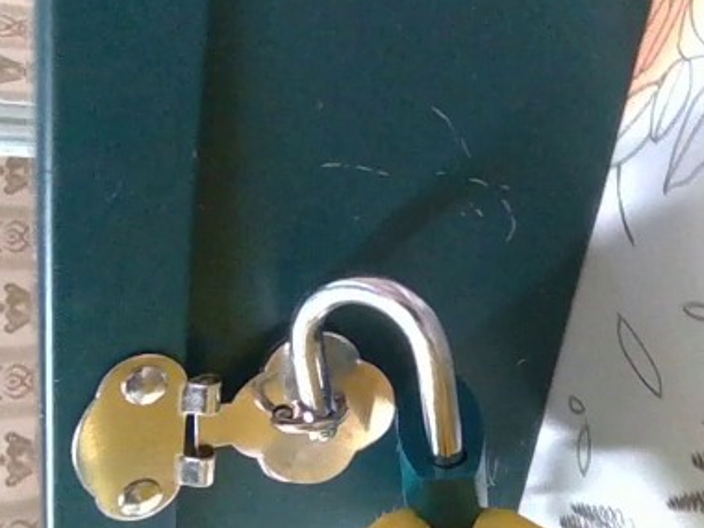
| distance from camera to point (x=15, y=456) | 27.6 in. |
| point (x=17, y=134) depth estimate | 30.0 in. |
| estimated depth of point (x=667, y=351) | 3.7 in. |
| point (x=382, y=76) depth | 3.4 in. |
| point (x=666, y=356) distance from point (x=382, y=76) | 2.1 in. |
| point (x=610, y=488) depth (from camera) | 4.1 in. |
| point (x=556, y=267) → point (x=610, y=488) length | 1.3 in. |
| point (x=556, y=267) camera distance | 4.2 in. |
